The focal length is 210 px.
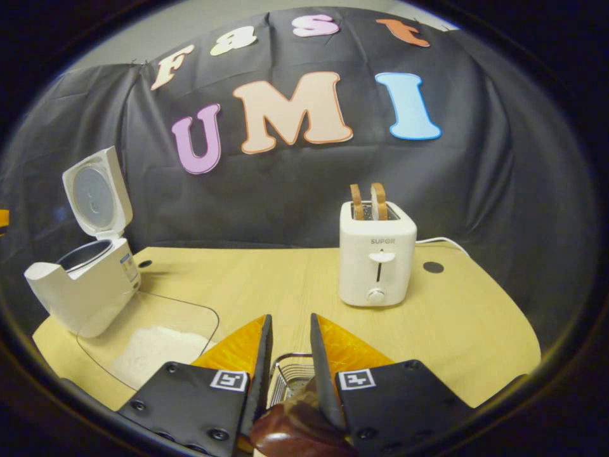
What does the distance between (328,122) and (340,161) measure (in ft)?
0.476

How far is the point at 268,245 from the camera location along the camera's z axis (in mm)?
712

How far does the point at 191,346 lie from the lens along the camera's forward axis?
224 millimetres

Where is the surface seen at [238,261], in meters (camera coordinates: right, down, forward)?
(-0.185, 0.104, 0.545)

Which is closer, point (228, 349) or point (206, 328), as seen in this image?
point (228, 349)

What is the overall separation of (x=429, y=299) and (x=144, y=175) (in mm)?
1147

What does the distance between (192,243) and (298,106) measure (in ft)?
2.360

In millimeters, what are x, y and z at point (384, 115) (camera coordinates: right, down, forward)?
(250, -391, 497)

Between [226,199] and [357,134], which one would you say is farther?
[226,199]

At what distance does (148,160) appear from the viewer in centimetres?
68.4

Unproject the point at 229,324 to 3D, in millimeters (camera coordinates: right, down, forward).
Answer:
(-126, 188, 299)

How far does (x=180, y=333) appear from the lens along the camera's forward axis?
25.1 cm

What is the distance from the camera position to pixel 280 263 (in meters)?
0.519

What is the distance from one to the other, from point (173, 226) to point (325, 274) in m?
0.690

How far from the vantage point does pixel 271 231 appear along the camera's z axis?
69.4 cm

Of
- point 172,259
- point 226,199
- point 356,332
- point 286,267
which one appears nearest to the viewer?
point 356,332

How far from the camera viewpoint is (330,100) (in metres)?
0.515

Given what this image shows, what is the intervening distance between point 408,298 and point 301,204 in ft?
1.452

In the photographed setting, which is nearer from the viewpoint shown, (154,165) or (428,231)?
(428,231)

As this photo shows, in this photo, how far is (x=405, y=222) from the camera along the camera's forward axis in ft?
0.952

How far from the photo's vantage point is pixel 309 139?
0.569 m

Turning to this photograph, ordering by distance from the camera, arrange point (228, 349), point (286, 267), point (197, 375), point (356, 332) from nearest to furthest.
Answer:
point (197, 375), point (228, 349), point (356, 332), point (286, 267)

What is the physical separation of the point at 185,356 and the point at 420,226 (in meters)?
0.664
